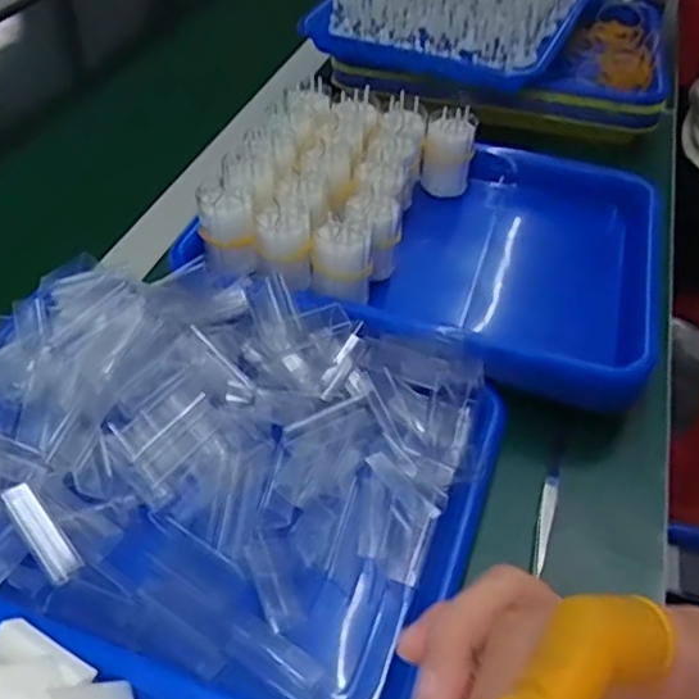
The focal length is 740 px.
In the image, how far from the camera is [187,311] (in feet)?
1.539

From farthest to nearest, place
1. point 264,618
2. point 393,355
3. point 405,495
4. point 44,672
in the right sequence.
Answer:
point 393,355
point 405,495
point 264,618
point 44,672

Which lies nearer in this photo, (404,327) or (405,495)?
(405,495)

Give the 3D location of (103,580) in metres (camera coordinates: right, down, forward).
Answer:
(-0.125, 0.117, 0.374)

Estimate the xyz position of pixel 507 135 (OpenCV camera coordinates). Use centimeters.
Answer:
(17.3, -23.5, 81.5)

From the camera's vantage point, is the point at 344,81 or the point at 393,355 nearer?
the point at 393,355

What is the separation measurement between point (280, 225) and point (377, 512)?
0.201m

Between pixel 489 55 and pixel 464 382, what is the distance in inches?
16.47

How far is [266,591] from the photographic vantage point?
0.379 meters

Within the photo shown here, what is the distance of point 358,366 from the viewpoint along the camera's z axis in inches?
18.14

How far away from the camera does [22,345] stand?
465mm

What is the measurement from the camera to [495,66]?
736mm

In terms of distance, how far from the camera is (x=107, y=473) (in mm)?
416

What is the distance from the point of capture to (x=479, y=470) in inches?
16.48

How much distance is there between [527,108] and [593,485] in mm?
423

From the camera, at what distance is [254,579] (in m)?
0.383

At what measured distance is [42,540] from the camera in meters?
0.381

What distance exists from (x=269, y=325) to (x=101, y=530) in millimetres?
160

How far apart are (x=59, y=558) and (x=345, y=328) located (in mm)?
211

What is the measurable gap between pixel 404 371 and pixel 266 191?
0.544 ft

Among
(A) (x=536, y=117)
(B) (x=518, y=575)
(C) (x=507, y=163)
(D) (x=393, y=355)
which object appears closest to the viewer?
(B) (x=518, y=575)

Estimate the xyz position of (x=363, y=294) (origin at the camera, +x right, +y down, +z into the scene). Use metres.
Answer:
(0.010, -0.039, 0.528)

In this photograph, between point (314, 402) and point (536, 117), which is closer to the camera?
point (314, 402)
